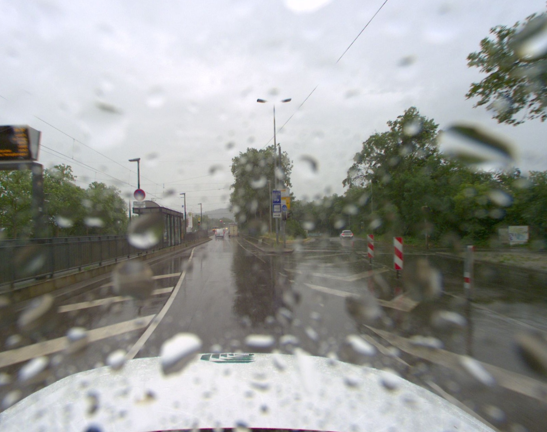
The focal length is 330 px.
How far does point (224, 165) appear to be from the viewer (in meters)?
22.0

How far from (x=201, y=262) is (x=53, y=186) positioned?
85.7ft

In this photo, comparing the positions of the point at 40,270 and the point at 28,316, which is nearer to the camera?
the point at 28,316

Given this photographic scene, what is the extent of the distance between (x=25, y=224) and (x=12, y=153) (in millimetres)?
46991

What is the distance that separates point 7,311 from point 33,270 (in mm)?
1580

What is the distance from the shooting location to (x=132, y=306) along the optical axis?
6294 millimetres

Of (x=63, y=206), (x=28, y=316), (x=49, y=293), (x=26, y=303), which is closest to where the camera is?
(x=28, y=316)

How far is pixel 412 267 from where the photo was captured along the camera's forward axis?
10.7 metres

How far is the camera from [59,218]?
173ft

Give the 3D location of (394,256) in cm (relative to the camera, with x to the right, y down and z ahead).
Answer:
(362, 126, 1078)

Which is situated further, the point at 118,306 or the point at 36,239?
the point at 36,239

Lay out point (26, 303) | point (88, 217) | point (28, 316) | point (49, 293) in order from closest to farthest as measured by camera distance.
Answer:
1. point (28, 316)
2. point (26, 303)
3. point (49, 293)
4. point (88, 217)

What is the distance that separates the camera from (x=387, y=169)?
3604cm

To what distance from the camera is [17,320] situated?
16.4ft

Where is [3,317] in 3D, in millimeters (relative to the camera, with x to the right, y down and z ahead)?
(-4467, 1658, 4716)

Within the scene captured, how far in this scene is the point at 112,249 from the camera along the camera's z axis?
11.0m

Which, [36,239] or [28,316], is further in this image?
[36,239]

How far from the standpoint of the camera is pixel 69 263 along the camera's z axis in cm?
792

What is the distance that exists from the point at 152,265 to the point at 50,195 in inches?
1633

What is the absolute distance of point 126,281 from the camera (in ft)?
30.9

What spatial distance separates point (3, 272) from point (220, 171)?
17.0 meters

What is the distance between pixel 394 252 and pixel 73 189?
183ft

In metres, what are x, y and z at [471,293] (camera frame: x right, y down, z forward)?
(3.52, 1.41, 6.57)
